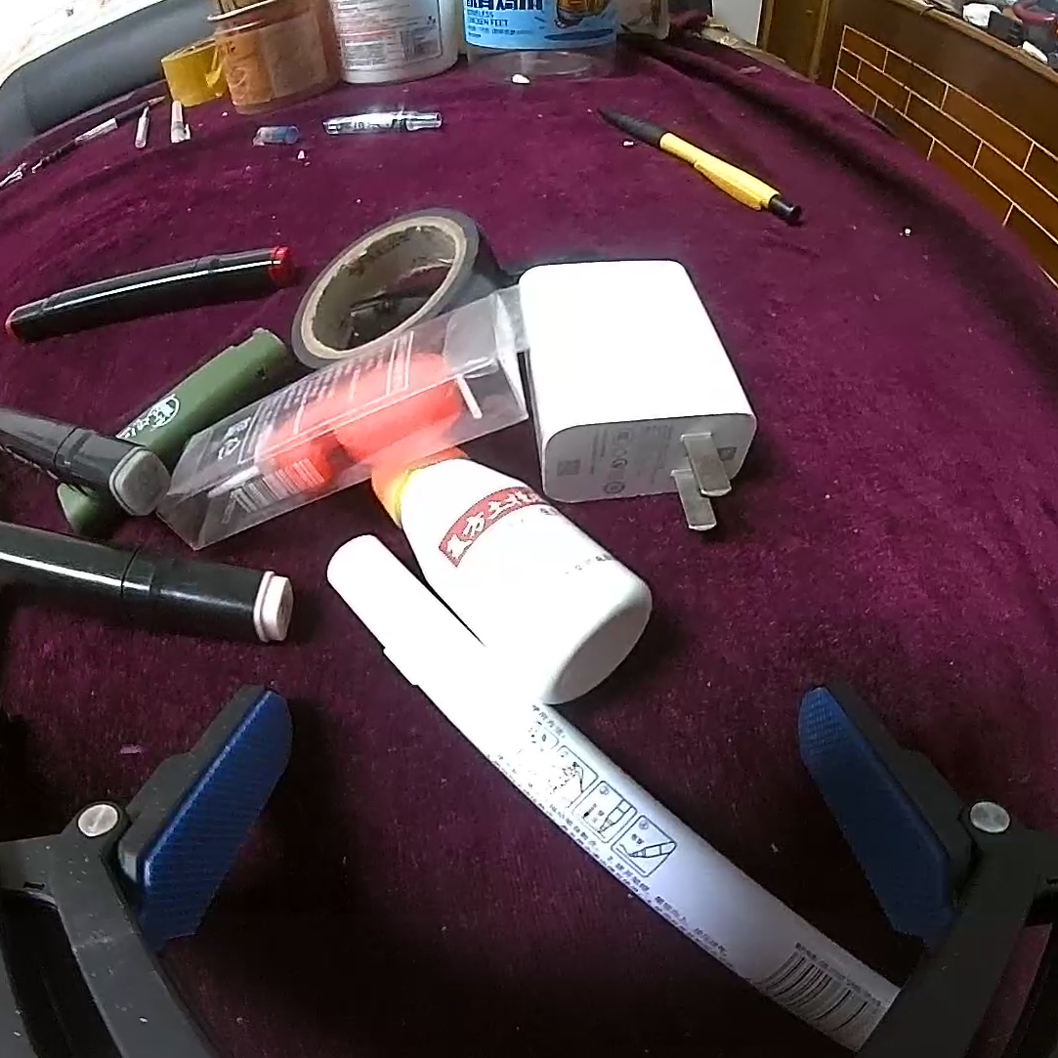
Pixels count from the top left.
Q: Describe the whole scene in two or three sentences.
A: A cloth-covered table is scattered with markers, pens, a roll of dark tape, a white plug adapter, a clear plastic box, a white bottle and a long white tube with printed instructions. Several containers and a roll of yellow tape stand along the far edge. The two blue-padded jaws of a gripper reach in from the bottom corners.
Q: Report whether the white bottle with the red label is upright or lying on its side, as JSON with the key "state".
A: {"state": "lying on its side"}
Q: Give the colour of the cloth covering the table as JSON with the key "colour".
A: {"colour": "dark purple-red"}
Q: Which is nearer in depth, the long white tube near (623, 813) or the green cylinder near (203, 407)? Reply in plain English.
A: The long white tube, I think.
